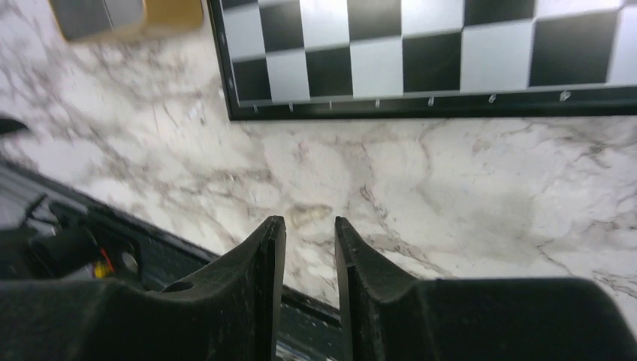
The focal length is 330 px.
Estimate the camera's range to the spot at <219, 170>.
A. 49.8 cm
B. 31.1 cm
B
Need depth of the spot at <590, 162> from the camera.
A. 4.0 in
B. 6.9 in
B
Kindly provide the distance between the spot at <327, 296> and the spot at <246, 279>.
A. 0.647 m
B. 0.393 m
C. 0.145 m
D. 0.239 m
D
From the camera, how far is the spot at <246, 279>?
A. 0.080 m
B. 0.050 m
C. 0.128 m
A
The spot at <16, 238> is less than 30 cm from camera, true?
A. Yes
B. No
B
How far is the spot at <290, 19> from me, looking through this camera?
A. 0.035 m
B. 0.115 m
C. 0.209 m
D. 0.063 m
C
